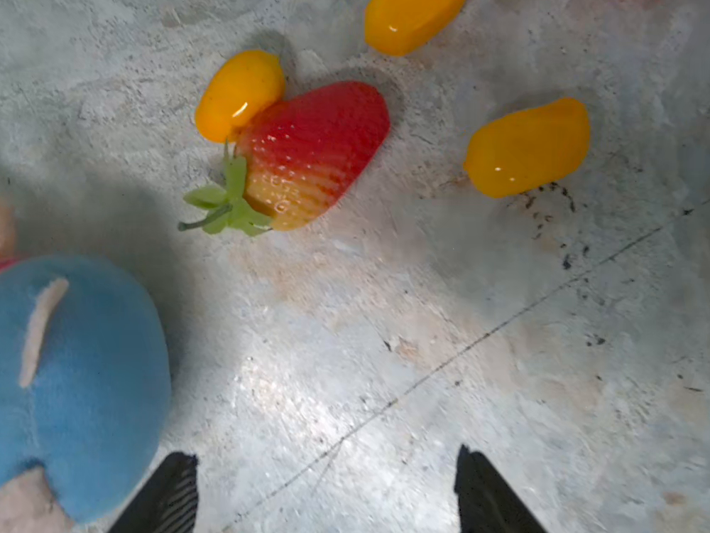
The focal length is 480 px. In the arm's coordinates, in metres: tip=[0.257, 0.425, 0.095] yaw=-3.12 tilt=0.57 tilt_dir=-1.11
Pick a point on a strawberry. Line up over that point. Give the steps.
Strawberry: at (308, 144)
Spot straight below the gripper: (376, 364)
Offset right in the picture ~ -0.017 m
Offset up in the picture ~ 0.071 m
Picture right, in the arm's axes = (cos(yaw), sin(yaw)) = (cos(-3.12), sin(-3.12)) = (-1.000, -0.022)
Picture up, in the arm's axes = (-sin(yaw), cos(yaw)) = (0.022, -1.000)
Move = offset right * picture right + offset up * picture up = -0.017 * (-1.000, -0.022) + 0.071 * (0.022, -1.000) = (0.019, -0.071) m
Goal = tip + move = (0.257, 0.425) + (0.019, -0.071) = (0.276, 0.354) m
Distance to move = sqrt(0.019**2 + (-0.071)**2) = 0.073 m
Lined up before the move (within 0.02 m)? 0.073 >= 0.02, so no
